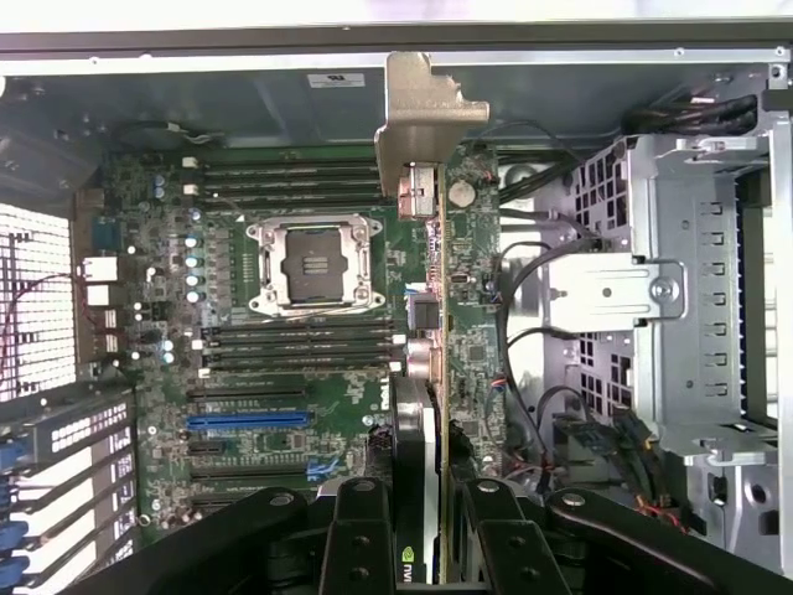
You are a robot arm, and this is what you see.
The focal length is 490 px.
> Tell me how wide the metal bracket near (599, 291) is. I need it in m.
Close to 0.048 m.
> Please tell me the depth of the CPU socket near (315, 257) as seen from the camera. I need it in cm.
About 37.2 cm from the camera.
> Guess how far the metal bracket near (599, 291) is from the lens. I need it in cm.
Looks like 30.1 cm.
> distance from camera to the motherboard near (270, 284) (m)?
Maybe 0.371 m.
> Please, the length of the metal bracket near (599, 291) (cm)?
Somewhere around 8.7 cm.
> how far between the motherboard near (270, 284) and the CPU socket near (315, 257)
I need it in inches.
I'd say 1.6 in.
